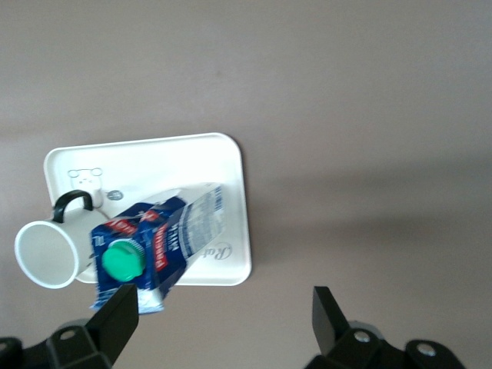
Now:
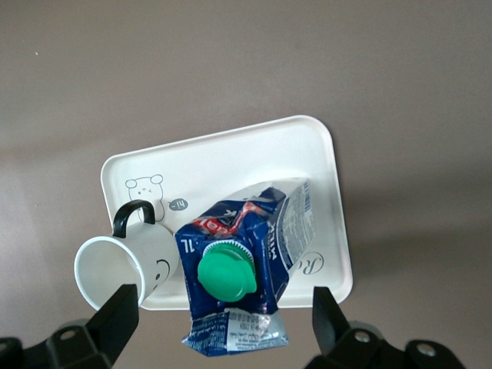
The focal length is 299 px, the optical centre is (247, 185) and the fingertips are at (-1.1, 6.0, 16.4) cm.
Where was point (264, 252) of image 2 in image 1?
[150, 249]
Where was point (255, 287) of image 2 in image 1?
[140, 272]
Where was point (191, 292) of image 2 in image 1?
[99, 273]
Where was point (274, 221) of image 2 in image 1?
[175, 222]
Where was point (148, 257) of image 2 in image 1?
[83, 240]
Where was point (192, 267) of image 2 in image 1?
[100, 257]
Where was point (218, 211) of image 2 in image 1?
[133, 211]
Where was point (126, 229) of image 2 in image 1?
[64, 215]
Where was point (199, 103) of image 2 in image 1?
[135, 111]
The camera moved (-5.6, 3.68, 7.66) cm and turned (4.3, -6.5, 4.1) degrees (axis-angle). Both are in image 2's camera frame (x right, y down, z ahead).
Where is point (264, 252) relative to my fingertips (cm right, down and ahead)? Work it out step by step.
Match in image 1: (150, 249)
Lens distortion: small
Without the rotation = (150, 249) rotated by (-4.3, 6.5, -4.1) degrees = (190, 276)
Disparity in x = 190 - 264 = -74 px
Pixels from centre = 190 - 247 = -57 px
Depth = (focal length * move right - pixels from centre * move ahead) / disparity = (299 * (-5.6) - (-57) * 7.66) / (-74) = (-1674.4 - (-436.62)) / (-74) = -1237.78 / (-74) = 16.7 cm
Right of the camera = (x - centre x) * depth / focal length = (264 - 247) * 16.7 / 299 = 0.9 cm
Down from the camera = (y - centre y) * depth / focal length = (252 - 185) * 16.7 / 299 = 3.7 cm
Offset = (right, down, depth) - fingertips = (0.9, 3.7, 16.7) - (-1.1, 6.0, 16.4) = (2.0, -2.3, 0.3) cm
Is that point where the fingertips would close? no
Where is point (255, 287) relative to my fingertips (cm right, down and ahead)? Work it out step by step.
Match in image 1: (140, 272)
Lens distortion: small
Without the rotation = (140, 272) rotated by (-4.3, 6.5, -4.1) degrees = (182, 300)
Disparity in x = 182 - 255 = -73 px
Pixels from centre = 182 - 247 = -65 px
Depth = (focal length * move right - pixels from centre * move ahead) / disparity = (299 * (-5.6) - (-65) * 7.66) / (-73) = (-1674.4 - (-497.9)) / (-73) = -1176.5 / (-73) = 16.1 cm
Right of the camera = (x - centre x) * depth / focal length = (255 - 247) * 16.1 / 299 = 0.4 cm
Down from the camera = (y - centre y) * depth / focal length = (287 - 185) * 16.1 / 299 = 5.5 cm
Offset = (right, down, depth) - fingertips = (0.4, 5.5, 16.1) - (-1.1, 6.0, 16.4) = (1.5, -0.5, -0.3) cm
Is that point where the fingertips would close? yes
